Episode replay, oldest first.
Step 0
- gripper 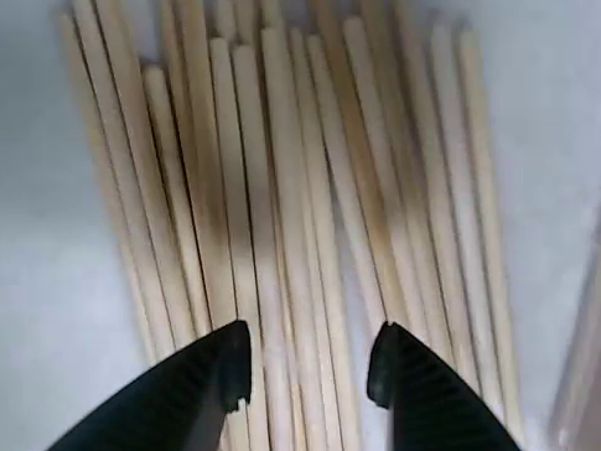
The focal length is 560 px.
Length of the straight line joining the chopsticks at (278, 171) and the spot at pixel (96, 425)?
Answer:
8.5 centimetres
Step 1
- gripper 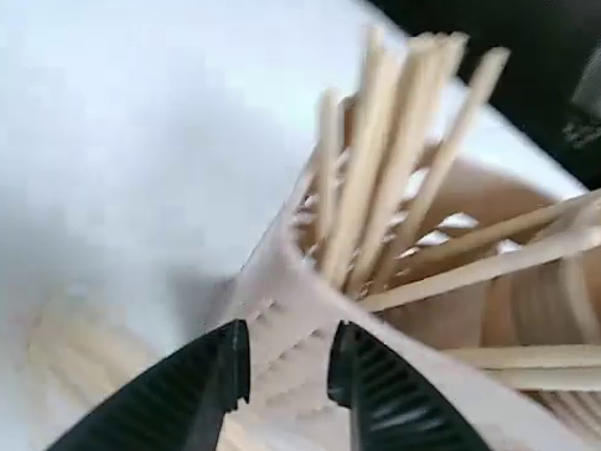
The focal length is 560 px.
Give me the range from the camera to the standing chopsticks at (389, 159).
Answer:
18.4 centimetres
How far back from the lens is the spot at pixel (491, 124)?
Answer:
44.6 centimetres
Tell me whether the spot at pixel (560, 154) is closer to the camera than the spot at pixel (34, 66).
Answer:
No
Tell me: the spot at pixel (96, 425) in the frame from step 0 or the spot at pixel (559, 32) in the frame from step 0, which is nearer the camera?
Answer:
The spot at pixel (96, 425) in the frame from step 0
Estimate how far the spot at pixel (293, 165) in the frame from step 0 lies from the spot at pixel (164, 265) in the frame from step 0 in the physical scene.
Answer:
4.6 centimetres
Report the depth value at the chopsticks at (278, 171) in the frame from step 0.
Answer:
15.5 centimetres
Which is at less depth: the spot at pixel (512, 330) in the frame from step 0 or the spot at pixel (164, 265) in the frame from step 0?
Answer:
The spot at pixel (164, 265) in the frame from step 0
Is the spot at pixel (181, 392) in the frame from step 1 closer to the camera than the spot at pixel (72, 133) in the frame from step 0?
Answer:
Yes
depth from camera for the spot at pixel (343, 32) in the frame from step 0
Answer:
15.0 centimetres
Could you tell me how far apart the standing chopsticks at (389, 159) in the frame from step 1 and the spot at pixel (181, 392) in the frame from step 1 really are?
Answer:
10.9 centimetres
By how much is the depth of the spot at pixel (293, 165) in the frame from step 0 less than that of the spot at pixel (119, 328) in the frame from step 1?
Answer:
11.7 centimetres
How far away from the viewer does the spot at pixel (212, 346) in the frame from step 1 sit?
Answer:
12.1 centimetres
